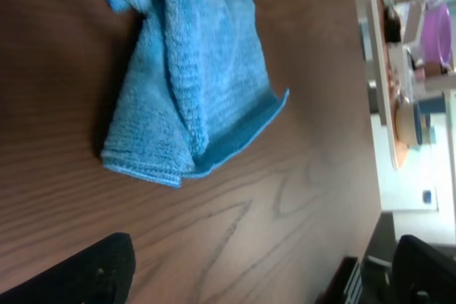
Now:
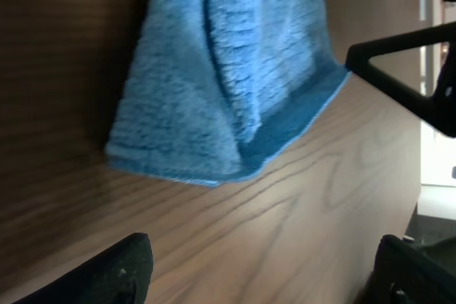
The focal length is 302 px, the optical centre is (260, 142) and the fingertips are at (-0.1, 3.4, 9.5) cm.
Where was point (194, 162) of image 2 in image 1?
[159, 161]
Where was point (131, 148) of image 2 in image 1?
[118, 152]
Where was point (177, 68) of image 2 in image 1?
[147, 102]
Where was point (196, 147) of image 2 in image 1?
[161, 152]
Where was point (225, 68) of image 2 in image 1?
[180, 101]
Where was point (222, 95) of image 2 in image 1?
[181, 121]
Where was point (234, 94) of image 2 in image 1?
[188, 119]
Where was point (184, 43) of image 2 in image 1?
[151, 86]
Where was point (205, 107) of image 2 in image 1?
[166, 127]
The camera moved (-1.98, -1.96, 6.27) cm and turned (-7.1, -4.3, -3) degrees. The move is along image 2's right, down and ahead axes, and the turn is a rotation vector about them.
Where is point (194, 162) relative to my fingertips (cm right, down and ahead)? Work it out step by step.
Match in image 1: (159, 161)
Lens distortion: small
With the camera's turn undone = (159, 161) rotated by (7.1, 4.3, 3) degrees = (184, 119)
Disparity in y = 119 - 162 = -43 px
Pixels from centre = 119 - 142 = -23 px
Depth = (focal length * move down - pixels from centre * move ahead) / disparity = (302 * (-1.96) - (-23) * 6.27) / (-43) = (-591.92 - (-144.21)) / (-43) = -447.71 / (-43) = 10.4 cm
Right of the camera = (x - centre x) * depth / focal length = (194 - 260) * 10.4 / 302 = -2.3 cm
Down from the camera = (y - centre y) * depth / focal length = (162 - 142) * 10.4 / 302 = 0.7 cm
Offset = (right, down, depth) - fingertips = (-2.3, 0.7, 10.4) - (-0.1, 3.4, 9.5) = (-2.2, -2.7, 0.9) cm
Would the fingertips close on that exact spot? no
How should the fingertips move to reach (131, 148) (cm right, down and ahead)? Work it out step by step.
Match in image 1: (118, 152)
Lens distortion: small
With the camera's turn undone = (118, 152) rotated by (7.1, 4.3, 3) degrees = (145, 108)
Disparity in y = 108 - 148 = -40 px
Pixels from centre = 108 - 142 = -34 px
Depth = (focal length * move down - pixels from centre * move ahead) / disparity = (302 * (-1.96) - (-34) * 6.27) / (-40) = (-591.92 - (-213.18)) / (-40) = -378.74 / (-40) = 9.5 cm
Right of the camera = (x - centre x) * depth / focal length = (131 - 260) * 9.5 / 302 = -4.1 cm
Down from the camera = (y - centre y) * depth / focal length = (148 - 142) * 9.5 / 302 = 0.2 cm
Offset = (right, down, depth) - fingertips = (-4.1, 0.2, 9.5) - (-0.1, 3.4, 9.5) = (-4.0, -3.2, 0.0) cm
Would the fingertips close on that exact spot? no
